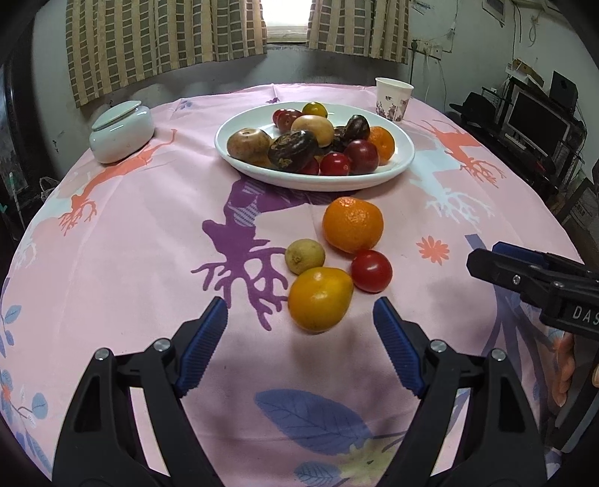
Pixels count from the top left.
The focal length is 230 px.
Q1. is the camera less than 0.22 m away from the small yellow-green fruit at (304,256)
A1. Yes.

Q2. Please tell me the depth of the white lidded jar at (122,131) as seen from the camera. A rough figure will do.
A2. 27 cm.

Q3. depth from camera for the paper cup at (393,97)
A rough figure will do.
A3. 33 cm.

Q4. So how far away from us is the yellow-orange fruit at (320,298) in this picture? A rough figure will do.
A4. 12 cm.

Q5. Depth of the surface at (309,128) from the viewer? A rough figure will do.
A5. 21 cm.

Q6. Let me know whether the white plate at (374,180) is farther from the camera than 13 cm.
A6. Yes.

